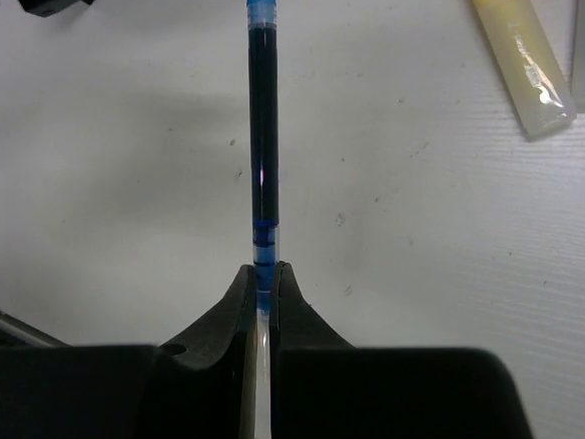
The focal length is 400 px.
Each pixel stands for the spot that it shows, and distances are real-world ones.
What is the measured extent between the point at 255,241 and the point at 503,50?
17.5cm

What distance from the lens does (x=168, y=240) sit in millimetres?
329

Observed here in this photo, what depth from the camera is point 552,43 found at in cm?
21.2

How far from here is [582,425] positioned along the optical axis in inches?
7.51

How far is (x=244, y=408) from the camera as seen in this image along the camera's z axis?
0.067 metres

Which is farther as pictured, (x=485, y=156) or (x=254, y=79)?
(x=485, y=156)

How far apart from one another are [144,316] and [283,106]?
20.9 centimetres

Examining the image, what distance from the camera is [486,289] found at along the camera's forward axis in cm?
21.5

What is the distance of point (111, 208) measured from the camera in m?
0.367

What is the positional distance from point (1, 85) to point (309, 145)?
456 millimetres

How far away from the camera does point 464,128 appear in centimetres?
22.9

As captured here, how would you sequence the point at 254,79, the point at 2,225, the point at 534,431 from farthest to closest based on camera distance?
the point at 2,225 > the point at 534,431 > the point at 254,79

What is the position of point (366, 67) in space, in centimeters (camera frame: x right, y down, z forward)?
(4.8, -10.0, 26.0)

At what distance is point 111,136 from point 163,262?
142 mm

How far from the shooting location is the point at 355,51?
26.6cm

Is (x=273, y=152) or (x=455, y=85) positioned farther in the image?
(x=455, y=85)

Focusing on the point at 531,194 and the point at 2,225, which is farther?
the point at 2,225

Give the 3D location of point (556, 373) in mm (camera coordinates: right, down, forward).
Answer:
(131, 76, 197)

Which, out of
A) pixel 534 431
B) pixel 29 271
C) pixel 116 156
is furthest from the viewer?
pixel 29 271

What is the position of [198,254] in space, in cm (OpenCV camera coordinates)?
(-7.4, 2.7, 31.2)

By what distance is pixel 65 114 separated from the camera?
1.369 ft

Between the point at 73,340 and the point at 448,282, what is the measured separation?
1.136ft

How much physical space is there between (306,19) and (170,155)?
0.154 metres
